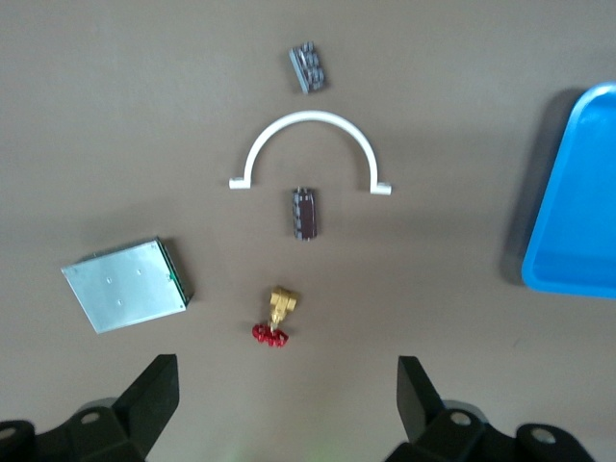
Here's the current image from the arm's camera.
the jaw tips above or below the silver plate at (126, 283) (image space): Below
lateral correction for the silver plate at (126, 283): Left
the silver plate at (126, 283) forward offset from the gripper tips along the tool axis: 0.307 meters
